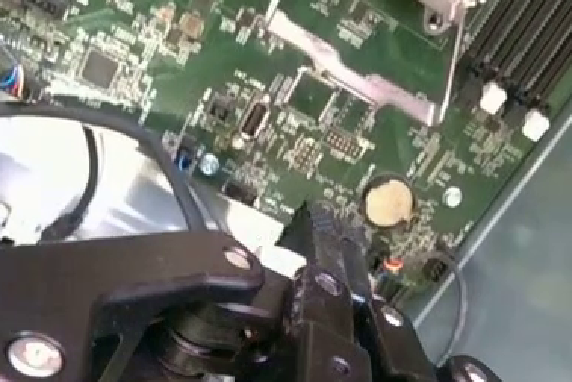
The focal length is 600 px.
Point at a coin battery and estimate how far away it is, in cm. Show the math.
Location: (388, 197)
Opposite edges: (362, 202), (415, 202)
Span in the image = 415 − 362 = 53 px
Physical span ≈ 2.2 cm
Distance from the camera = focal length × physical span ÷ span in the image = 600 × 2.2 ÷ 53 = 24.9 cm
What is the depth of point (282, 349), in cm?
10.0
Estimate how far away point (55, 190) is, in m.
0.255
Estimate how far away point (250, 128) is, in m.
0.221
